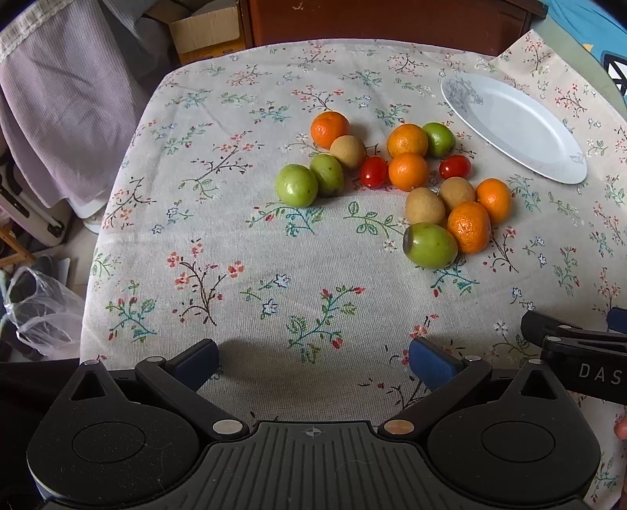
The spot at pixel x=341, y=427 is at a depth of 6 cm.
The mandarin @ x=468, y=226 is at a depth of 16 cm.
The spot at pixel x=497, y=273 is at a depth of 17 cm.
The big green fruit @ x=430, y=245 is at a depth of 16 cm.
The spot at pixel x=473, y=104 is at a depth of 27 cm.
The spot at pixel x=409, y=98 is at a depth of 27 cm.
